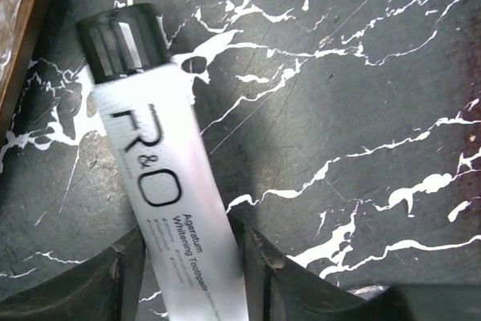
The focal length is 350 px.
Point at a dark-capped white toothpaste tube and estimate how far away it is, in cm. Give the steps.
Pixel: (145, 109)
Opposite edges: (129, 198), (212, 173)
Span in pixels = √((212 − 129)² + (198 − 173)²) = 87 px
Real span ≈ 3.0 cm
Depth = focal length × real span ÷ span in pixels = 350 × 3.0 ÷ 87 = 12.1 cm
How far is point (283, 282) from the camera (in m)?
0.09
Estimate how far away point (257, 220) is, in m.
0.16
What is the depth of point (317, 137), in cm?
14.5
